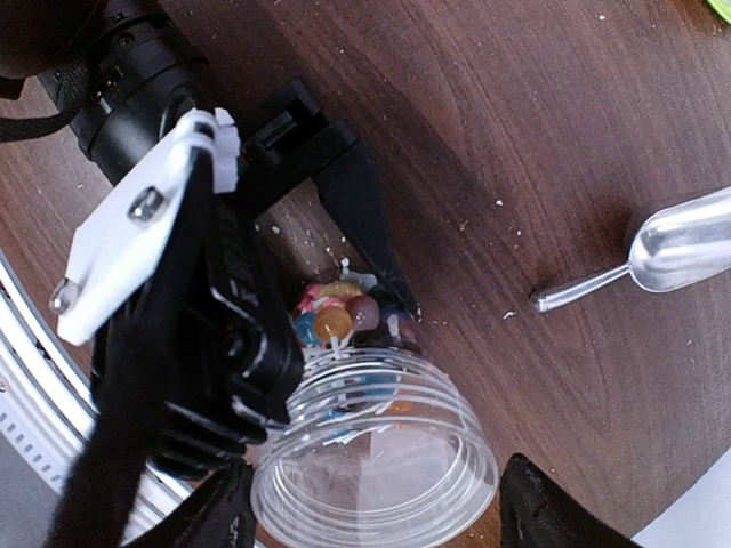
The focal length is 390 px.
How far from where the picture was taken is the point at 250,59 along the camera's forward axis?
17.3 cm

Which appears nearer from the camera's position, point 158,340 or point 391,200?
point 158,340

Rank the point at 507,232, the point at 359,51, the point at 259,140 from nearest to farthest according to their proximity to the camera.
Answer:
the point at 259,140
the point at 359,51
the point at 507,232

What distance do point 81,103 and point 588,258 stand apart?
0.27 metres

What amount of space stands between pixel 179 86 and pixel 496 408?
0.25 metres

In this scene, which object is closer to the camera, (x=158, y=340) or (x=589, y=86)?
(x=158, y=340)

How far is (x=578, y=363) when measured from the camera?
0.778 feet

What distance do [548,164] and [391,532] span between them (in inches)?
7.88

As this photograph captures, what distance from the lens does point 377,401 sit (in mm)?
94

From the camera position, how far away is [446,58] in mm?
184

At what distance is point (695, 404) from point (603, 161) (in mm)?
273

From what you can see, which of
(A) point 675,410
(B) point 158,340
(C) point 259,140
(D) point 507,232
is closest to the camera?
(B) point 158,340

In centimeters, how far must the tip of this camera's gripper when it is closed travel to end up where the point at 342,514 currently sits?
2.0

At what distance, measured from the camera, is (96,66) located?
93mm

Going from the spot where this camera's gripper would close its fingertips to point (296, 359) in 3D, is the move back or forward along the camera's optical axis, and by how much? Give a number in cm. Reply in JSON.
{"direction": "back", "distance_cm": 3.5}

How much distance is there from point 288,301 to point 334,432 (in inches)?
4.76

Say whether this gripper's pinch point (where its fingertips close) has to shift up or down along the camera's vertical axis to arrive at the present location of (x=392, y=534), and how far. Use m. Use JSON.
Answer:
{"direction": "down", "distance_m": 0.024}

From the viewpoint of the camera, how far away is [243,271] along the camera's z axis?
62 mm

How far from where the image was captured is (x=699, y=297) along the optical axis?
0.24m

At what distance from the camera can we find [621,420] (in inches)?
10.17

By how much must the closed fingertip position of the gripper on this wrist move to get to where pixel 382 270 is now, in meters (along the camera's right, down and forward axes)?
(0.002, -0.055, 0.052)

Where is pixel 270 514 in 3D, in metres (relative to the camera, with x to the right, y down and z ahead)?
(-0.028, 0.067, 0.090)

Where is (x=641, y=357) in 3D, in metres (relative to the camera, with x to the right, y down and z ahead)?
(0.210, 0.067, 0.245)

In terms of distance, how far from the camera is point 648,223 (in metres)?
0.18

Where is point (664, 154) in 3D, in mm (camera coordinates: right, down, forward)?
(206, -82, 210)

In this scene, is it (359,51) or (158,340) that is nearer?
(158,340)

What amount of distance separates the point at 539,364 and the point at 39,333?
1.101 ft
